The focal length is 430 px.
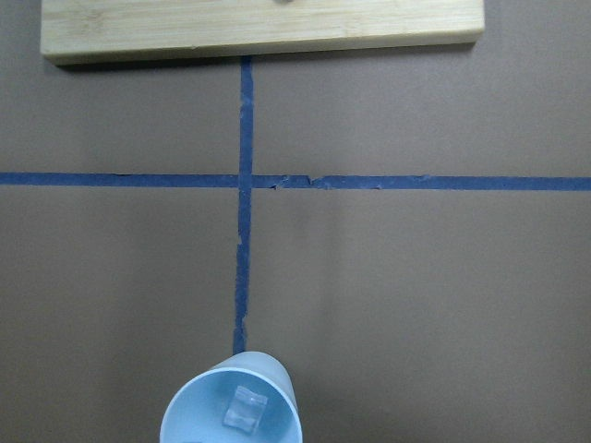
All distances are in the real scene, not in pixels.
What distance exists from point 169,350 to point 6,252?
14.9 cm

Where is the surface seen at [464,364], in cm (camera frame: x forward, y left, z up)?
(30.6, -12.1, -10.3)

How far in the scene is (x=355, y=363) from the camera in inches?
12.20

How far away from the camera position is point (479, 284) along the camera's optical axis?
1.013ft

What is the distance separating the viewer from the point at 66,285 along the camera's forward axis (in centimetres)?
32.5

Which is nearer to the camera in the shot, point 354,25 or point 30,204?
point 354,25

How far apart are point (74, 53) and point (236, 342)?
0.820 ft

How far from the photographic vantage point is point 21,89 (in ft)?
1.11

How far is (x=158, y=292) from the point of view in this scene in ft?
1.05

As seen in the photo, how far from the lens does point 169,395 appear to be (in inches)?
12.43

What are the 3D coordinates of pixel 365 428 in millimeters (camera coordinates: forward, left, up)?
(306, -49, -150)

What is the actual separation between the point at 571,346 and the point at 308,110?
0.26 meters

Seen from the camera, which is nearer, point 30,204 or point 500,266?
point 500,266

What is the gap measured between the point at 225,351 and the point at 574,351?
250mm

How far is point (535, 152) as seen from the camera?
0.31 meters

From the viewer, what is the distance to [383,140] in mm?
319

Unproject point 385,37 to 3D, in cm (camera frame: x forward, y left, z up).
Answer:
(31.0, -6.5, 13.3)

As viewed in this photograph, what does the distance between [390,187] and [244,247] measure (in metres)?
0.12

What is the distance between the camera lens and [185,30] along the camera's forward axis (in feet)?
1.04

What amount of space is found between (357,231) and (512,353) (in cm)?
14.0
